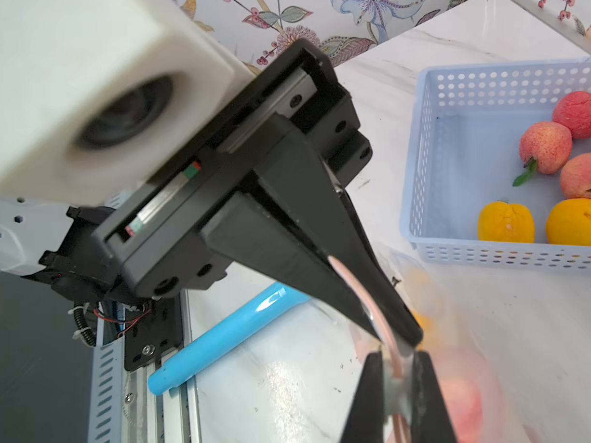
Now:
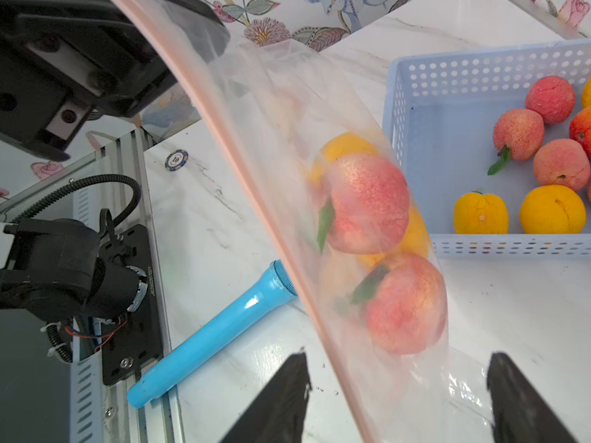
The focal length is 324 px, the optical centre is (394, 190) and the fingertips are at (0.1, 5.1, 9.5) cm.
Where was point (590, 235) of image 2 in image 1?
out of view
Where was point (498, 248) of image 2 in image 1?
[523, 258]
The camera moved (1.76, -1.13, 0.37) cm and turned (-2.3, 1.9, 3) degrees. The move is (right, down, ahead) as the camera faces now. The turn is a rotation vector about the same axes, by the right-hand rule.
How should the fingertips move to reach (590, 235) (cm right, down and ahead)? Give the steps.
Match in image 1: out of view, so can't triangulate
Depth by eye ≈ 29.6 cm
Right of the camera ≈ 18.0 cm
Down from the camera ≈ 3.9 cm
Offset = (right, down, depth) − fingertips = (18.0, 3.9, 29.6) − (0.1, 5.1, 9.5) = (17.9, -1.2, 20.1) cm
Would closing now pinch that exact spot? no
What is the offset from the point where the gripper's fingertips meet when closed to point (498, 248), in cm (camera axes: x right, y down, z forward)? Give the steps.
Match in image 1: (523, 258)
Lens distortion: small
Without the rotation = (523, 258) rotated by (2.3, -1.9, -3) degrees = (513, 237)
Disparity in x = 513 − 498 = 15 px
Pixels from centre = 513 − 394 = 119 px
Depth = (focal length × move right − pixels from centre × move ahead) / disparity = (324 × 1.76 − 119 × 0.37) / 15 = (570.24 − 44.03) / 15 = 526.21 / 15 = 35.1 cm
Right of the camera ≈ 11.2 cm
Down from the camera ≈ 5.8 cm
Offset = (right, down, depth) − fingertips = (11.2, 5.8, 35.1) − (0.1, 5.1, 9.5) = (11.1, 0.7, 25.6) cm
Would closing now pinch that exact spot? no
